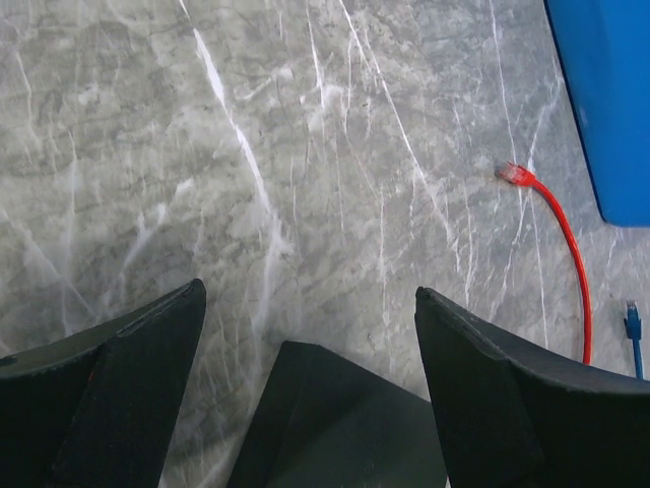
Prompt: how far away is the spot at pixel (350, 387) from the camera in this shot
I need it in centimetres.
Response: 16.1 cm

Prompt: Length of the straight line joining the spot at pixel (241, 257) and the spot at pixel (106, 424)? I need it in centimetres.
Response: 9.0 cm

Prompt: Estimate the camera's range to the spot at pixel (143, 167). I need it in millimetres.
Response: 148 mm

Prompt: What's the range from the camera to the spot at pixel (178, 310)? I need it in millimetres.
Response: 124 mm

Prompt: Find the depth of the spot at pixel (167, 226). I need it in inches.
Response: 5.9 in

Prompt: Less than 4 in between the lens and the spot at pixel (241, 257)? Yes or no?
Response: no

